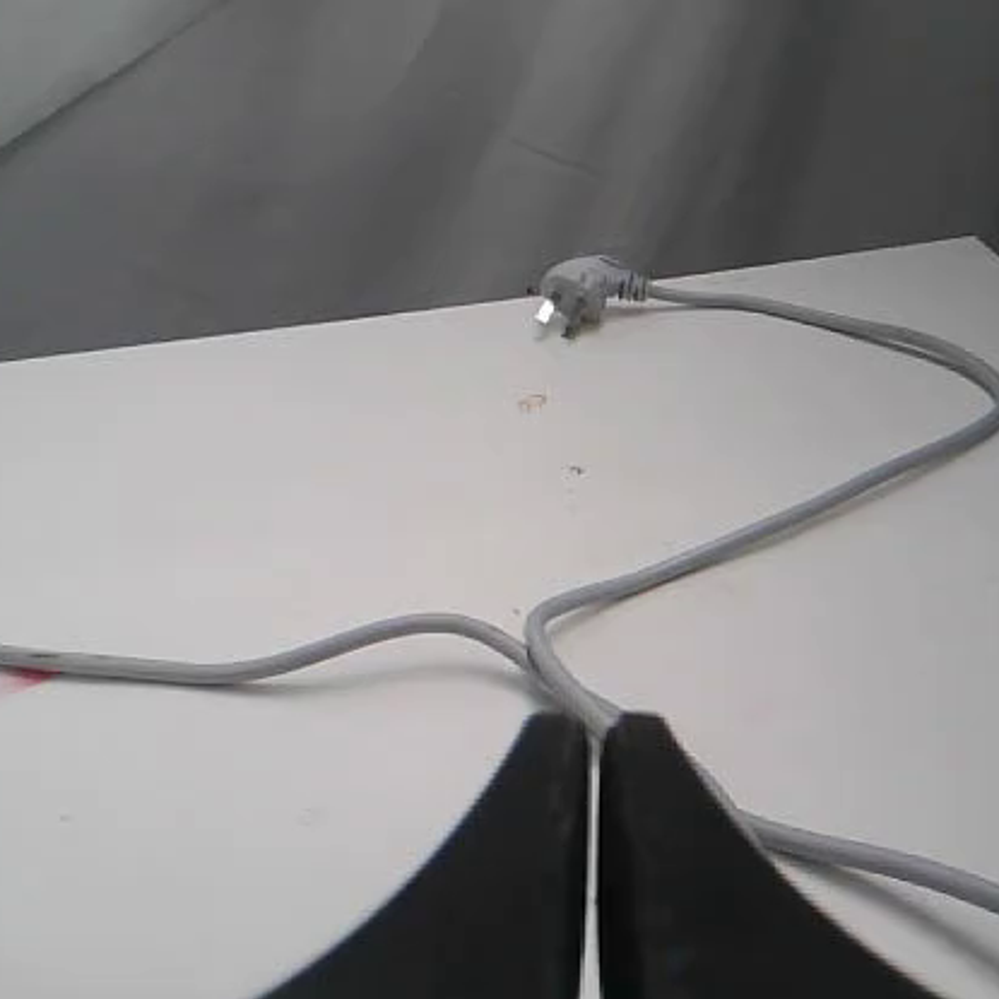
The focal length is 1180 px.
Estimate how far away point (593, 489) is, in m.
0.498
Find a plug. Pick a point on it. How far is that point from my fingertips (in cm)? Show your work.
Where the fingertips would meet: pixel (592, 860), depth ≈ 12.0 cm
Plug: pixel (576, 287), depth ≈ 62.5 cm
Ahead = object depth - fingertip depth = 62.5 - 12.0 = 50.5 cm
Right of the fingertips ≈ -0.2 cm
Down from the fingertips ≈ -16.0 cm
Straight-line distance = √(ahead² + right² + down²) = √(50.5² + (-0.2)² + (-16.0)²) = 53.0 cm
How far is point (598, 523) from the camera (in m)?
0.476
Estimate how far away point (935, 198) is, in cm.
99.1
